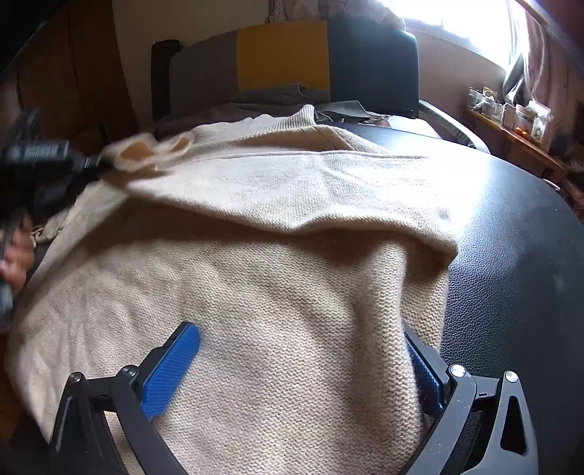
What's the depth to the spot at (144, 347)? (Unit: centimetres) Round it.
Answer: 10
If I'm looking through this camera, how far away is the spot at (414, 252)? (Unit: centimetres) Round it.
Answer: 13
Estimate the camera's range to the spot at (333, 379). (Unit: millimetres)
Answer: 87
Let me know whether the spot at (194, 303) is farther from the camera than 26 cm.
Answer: no
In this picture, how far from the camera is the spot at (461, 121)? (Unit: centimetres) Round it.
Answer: 81
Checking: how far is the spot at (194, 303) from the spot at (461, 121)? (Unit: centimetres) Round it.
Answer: 145
